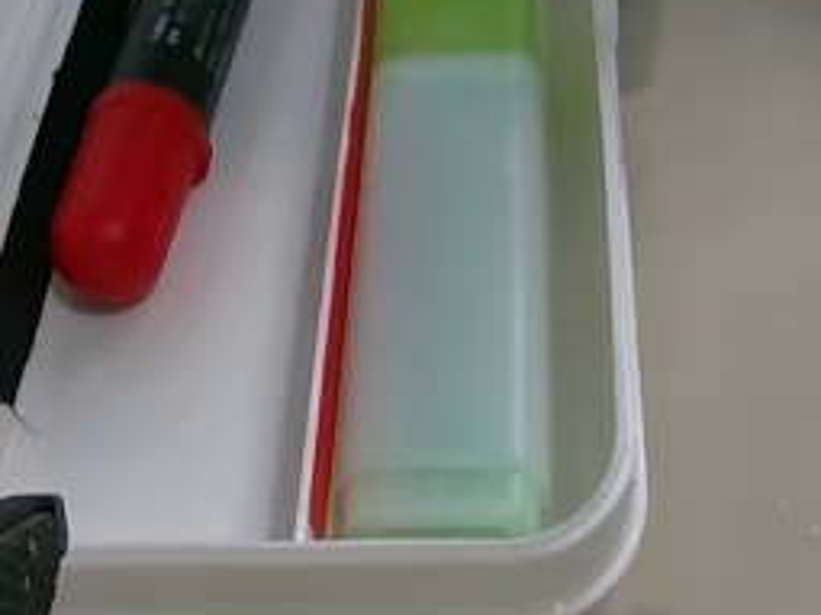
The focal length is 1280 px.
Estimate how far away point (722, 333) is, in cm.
17.8
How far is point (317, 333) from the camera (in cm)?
18.2
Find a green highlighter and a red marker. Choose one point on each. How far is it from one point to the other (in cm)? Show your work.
Green highlighter: pixel (445, 397), depth: about 15.5 cm
Red marker: pixel (143, 156), depth: about 18.4 cm
Offset in the image plane: about 5.6 cm
Depth offset = 18.4 - 15.5 = 2.9 cm
Straight-line distance = sqrt(offset in the image plane^2 + depth offset^2) = sqrt(5.6^2 + 2.9^2) = 6.3 cm
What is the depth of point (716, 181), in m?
0.196
